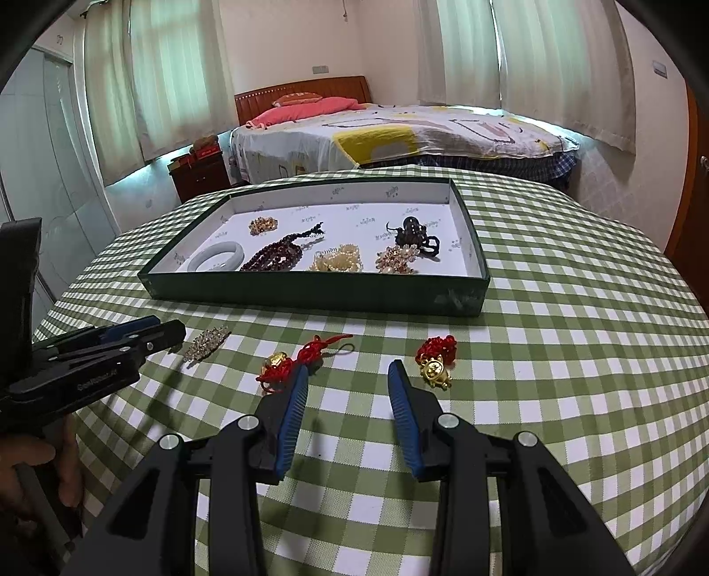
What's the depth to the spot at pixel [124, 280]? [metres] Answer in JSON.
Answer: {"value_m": 0.311}
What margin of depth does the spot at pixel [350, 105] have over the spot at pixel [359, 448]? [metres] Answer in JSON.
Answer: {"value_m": 1.706}
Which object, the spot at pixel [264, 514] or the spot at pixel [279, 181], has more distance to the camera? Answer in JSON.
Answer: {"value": "spot at pixel [279, 181]"}
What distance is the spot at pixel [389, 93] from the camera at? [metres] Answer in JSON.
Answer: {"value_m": 2.038}
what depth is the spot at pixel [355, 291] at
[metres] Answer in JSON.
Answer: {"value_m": 0.183}
